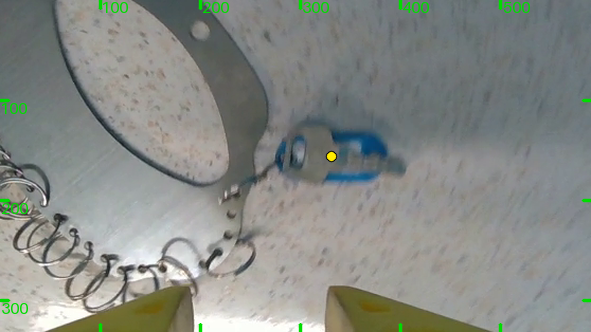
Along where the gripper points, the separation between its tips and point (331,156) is four inches.
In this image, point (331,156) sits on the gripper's right.
